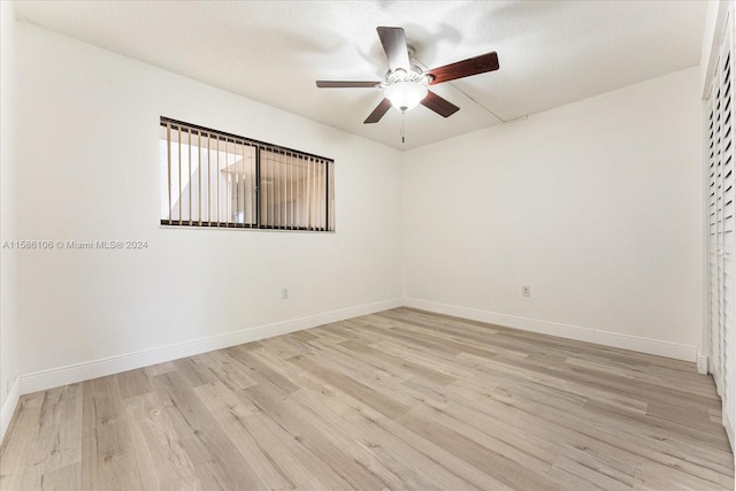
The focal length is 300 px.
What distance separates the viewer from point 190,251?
270 cm

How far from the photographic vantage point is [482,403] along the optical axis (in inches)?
73.8

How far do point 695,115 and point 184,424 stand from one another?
4.39 m

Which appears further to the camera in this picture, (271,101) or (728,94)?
(271,101)

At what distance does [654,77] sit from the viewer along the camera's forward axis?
264cm

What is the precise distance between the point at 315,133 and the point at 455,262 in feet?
8.20

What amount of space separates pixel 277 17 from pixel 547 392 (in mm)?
3072

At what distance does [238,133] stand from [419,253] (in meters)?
2.90

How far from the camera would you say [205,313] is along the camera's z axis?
9.08 feet

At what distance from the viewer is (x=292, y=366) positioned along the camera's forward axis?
2.44 metres

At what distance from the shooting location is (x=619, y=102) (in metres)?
2.84

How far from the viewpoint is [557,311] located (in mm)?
3236

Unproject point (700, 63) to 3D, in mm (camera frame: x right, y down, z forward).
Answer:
(2621, -1431, 2348)

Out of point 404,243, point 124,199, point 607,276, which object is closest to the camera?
point 124,199

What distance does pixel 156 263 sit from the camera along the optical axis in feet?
8.25

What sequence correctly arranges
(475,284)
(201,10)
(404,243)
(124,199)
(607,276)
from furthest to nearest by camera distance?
(404,243), (475,284), (607,276), (124,199), (201,10)

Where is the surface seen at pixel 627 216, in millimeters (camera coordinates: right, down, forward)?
(2451, -272, 2818)

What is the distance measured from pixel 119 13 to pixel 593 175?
4.11 metres

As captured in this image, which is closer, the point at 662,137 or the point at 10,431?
the point at 10,431

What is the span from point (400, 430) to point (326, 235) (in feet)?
8.41

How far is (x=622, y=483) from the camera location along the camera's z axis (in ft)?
4.06

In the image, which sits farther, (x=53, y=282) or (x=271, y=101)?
(x=271, y=101)

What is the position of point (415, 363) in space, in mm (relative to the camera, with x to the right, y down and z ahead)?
(397, 986, 2482)
